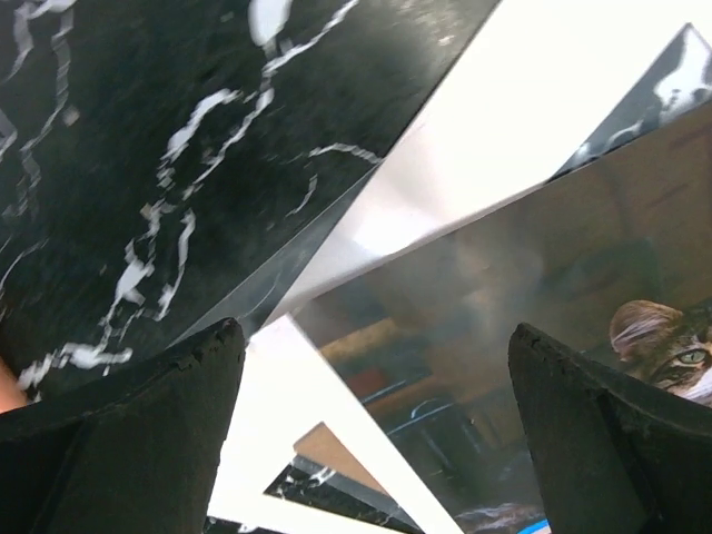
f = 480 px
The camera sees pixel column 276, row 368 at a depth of 0.189 m.
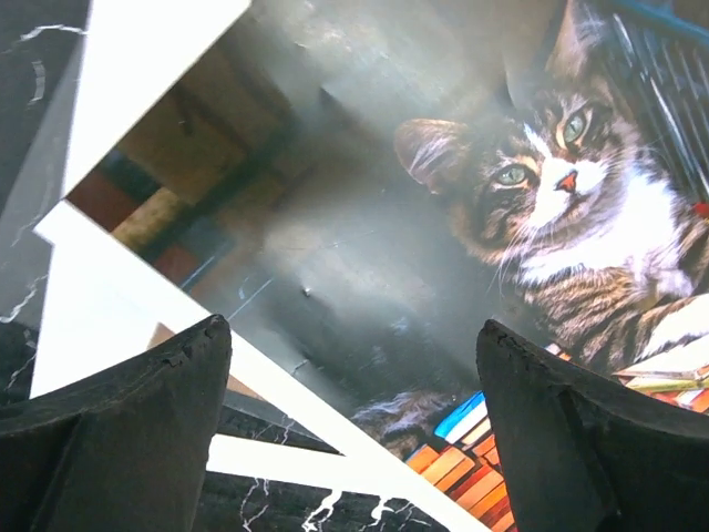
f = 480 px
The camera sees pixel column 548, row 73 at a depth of 0.201 m.
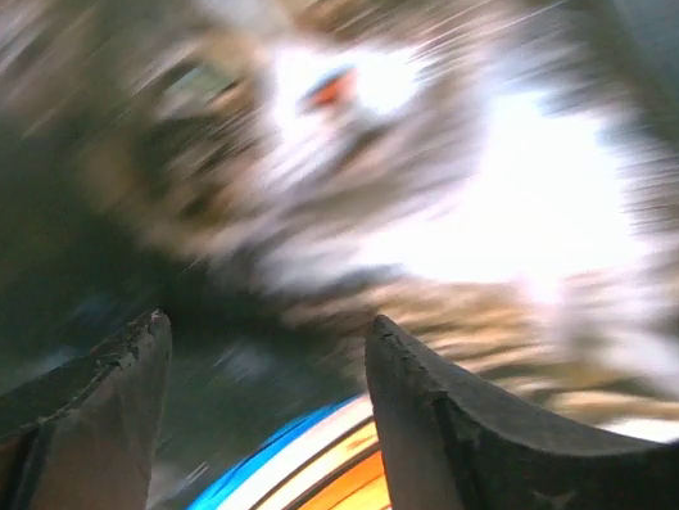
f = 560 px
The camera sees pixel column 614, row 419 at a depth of 0.212 m.
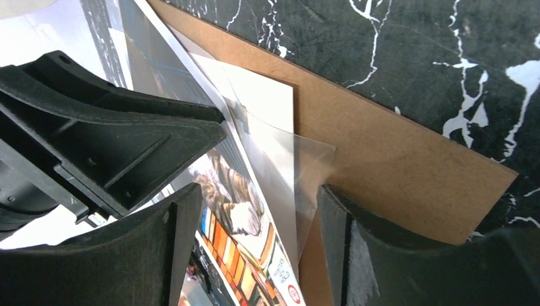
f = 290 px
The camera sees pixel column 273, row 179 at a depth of 0.189 m.
